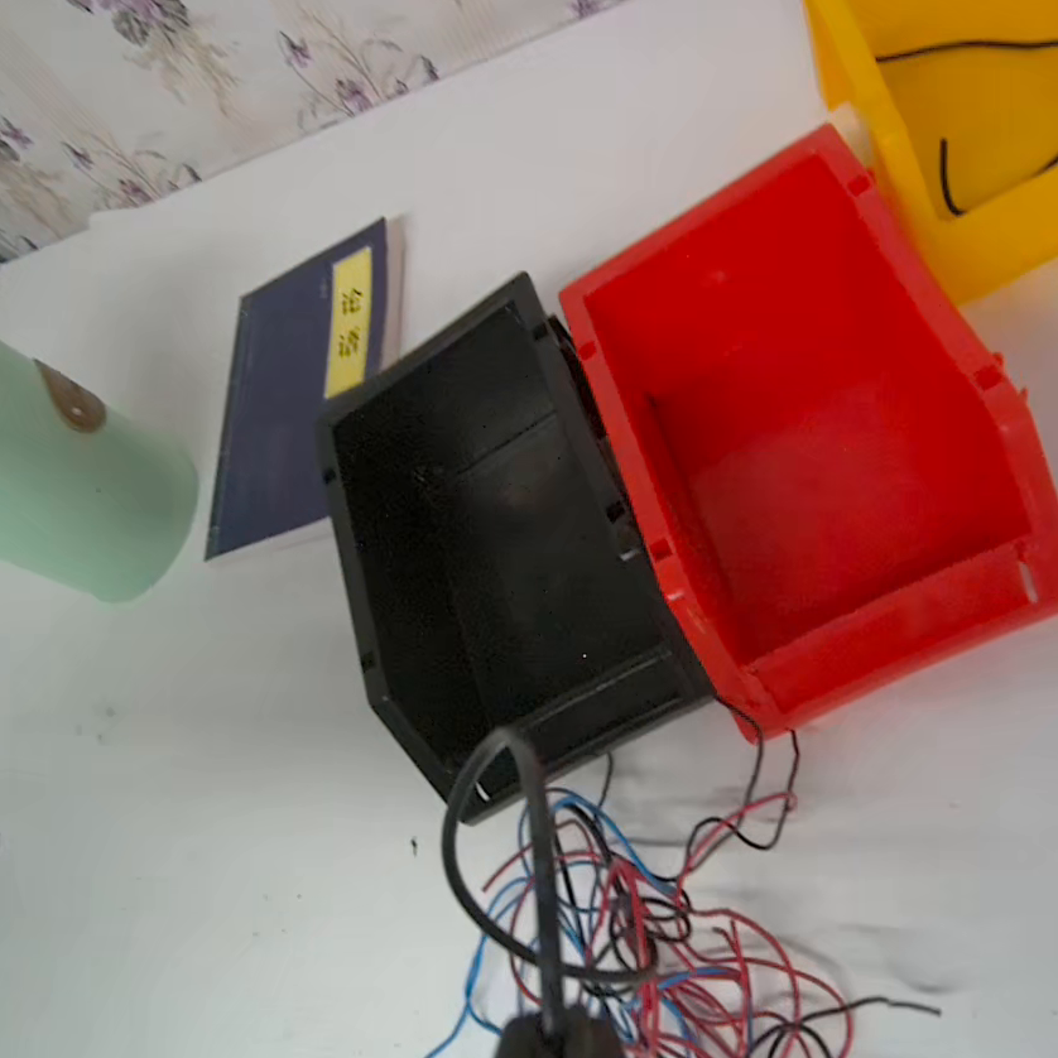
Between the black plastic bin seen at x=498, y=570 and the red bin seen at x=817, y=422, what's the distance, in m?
About 0.159 m
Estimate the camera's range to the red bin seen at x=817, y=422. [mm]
About 365 mm
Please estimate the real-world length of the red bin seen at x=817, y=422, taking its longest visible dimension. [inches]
About 7.2 in
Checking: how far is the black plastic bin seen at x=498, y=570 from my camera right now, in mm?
About 414 mm
